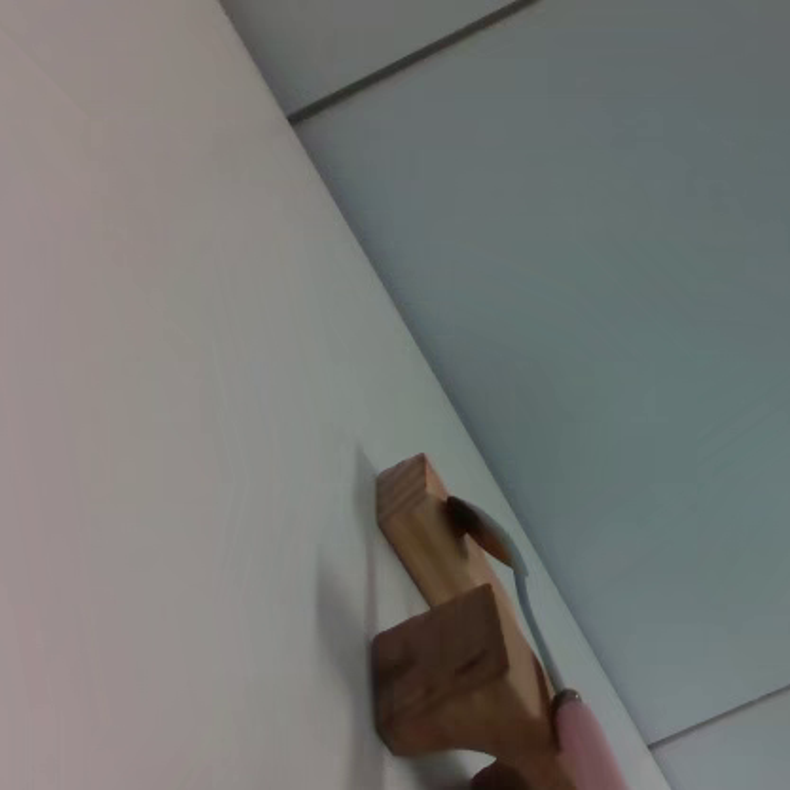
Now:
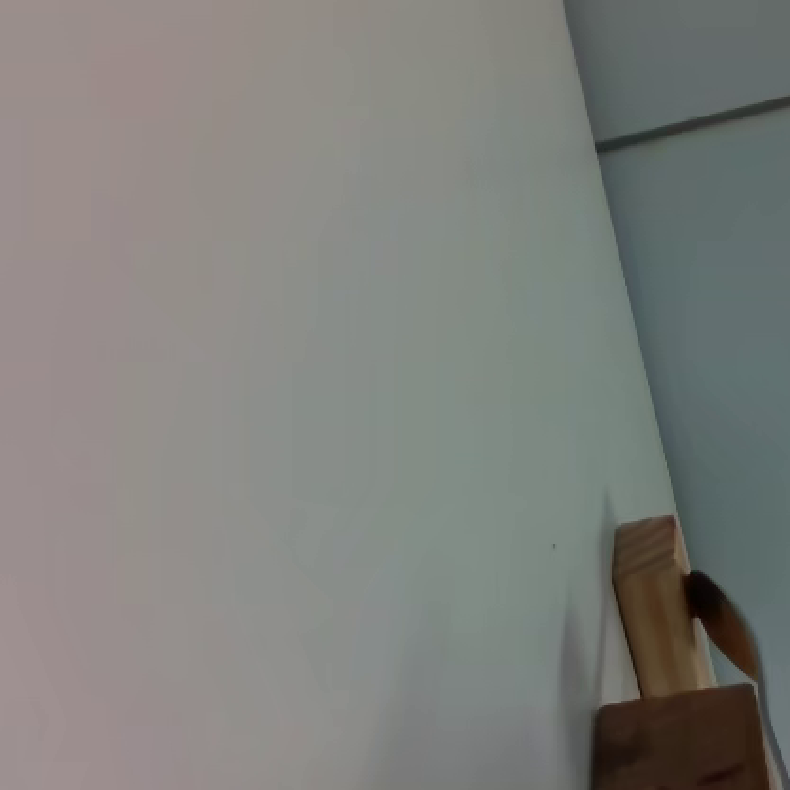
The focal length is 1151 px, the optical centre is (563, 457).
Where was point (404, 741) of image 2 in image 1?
[148, 712]
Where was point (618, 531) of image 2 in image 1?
[378, 479]
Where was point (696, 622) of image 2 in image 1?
[465, 538]
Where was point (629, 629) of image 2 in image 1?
[405, 562]
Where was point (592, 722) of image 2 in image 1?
[367, 651]
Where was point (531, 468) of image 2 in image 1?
[255, 457]
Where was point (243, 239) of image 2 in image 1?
out of view
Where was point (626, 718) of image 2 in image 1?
[395, 639]
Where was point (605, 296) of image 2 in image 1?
[330, 262]
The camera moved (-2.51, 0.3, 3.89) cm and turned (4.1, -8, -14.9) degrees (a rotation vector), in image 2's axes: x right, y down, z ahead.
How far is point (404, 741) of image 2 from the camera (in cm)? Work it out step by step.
Match in image 1: (148, 712)
Lens distortion: small
Without the rotation = (148, 712) rotated by (-4.1, 8, 14.9) degrees = (256, 694)
Shift in x = 256 - 404 = -148 px
Pixels from centre = 256 - 563 = -307 px
Depth = (focal length · move right - pixels from centre · move ahead) / shift = (1151 · (-2.51) - (-307) · 3.89) / (-148) = (-2889.01 - (-1194.23)) / (-148) = -1694.78 / (-148) = 11.5 cm
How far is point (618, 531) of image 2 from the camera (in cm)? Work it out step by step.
Match in image 1: (378, 479)
Lens distortion: small
Without the rotation = (378, 479) rotated by (-4.1, 8, 14.9) degrees = (528, 533)
Shift in x = 528 - 618 = -90 px
Pixels from centre = 528 - 563 = -35 px
Depth = (focal length · move right - pixels from centre · move ahead) / shift = (1151 · (-2.51) - (-35) · 3.89) / (-90) = (-2889.01 - (-136.15)) / (-90) = -2752.86 / (-90) = 30.6 cm
